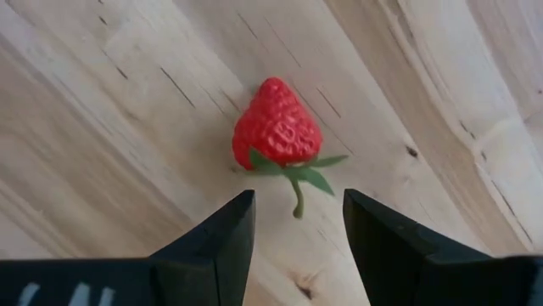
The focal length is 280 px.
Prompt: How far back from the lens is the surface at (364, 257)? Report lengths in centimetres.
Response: 8.5 cm from the camera.

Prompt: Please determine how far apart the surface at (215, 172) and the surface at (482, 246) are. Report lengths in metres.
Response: 0.150 m

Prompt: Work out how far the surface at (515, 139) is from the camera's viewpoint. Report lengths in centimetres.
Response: The depth is 13.2 cm.

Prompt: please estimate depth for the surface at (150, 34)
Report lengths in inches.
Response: Looks like 4.1 in.

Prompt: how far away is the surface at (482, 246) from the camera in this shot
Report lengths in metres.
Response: Somewhere near 0.150 m.

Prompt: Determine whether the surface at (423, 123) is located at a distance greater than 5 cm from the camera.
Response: yep

